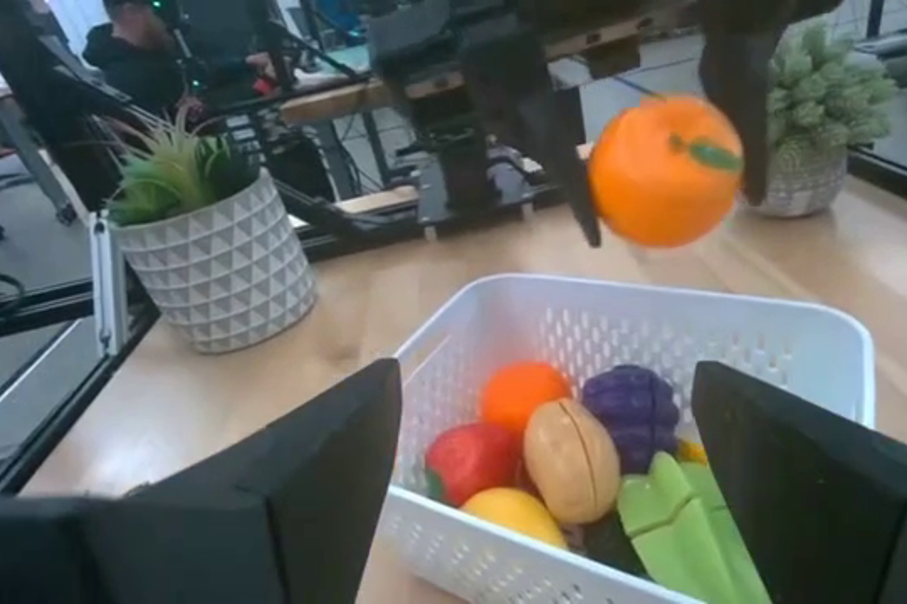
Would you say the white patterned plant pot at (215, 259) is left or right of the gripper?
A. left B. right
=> A
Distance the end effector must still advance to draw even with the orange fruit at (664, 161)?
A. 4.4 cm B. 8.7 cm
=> B
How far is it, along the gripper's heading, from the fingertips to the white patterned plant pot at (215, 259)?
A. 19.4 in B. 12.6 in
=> B
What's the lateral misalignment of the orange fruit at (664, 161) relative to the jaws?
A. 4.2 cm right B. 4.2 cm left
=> A
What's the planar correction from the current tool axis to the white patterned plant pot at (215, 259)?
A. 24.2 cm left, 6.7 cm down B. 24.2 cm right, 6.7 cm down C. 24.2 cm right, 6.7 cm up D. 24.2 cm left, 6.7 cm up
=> A
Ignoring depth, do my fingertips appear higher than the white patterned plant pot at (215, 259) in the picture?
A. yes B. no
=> B
